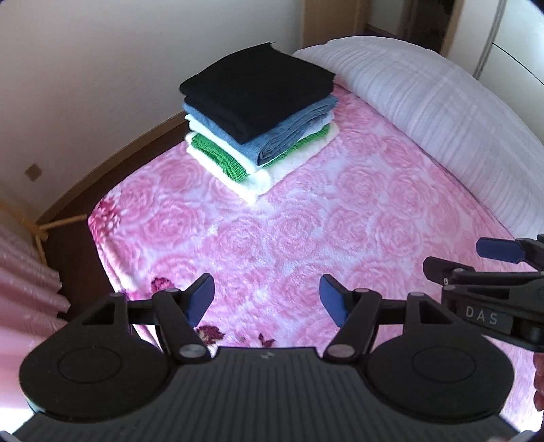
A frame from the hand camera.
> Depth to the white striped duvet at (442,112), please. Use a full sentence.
The estimated depth of the white striped duvet at (442,112) from the camera is 52.8cm.
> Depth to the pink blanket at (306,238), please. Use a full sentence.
The estimated depth of the pink blanket at (306,238) from the camera is 46.6cm.
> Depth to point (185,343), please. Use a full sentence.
The estimated depth of point (185,343) from the camera is 6.4cm.
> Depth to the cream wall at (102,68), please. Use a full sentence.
The estimated depth of the cream wall at (102,68) from the camera is 86.7cm.
